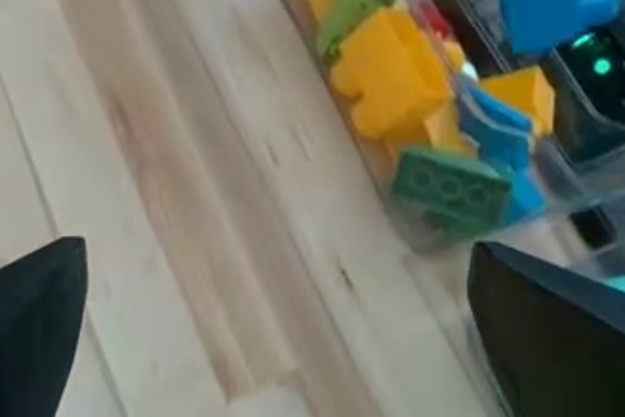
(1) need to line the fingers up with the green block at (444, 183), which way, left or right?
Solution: Going by the photo, right.
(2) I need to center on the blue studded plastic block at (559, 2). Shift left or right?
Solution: right
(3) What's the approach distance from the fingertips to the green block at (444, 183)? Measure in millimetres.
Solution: Looks like 235 millimetres.
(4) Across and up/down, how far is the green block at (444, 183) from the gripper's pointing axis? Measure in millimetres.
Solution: The gripper should go 118 millimetres to the right and 84 millimetres down.
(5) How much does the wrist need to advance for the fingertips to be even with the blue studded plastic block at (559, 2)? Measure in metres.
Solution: The blue studded plastic block at (559, 2): 0.256 metres.
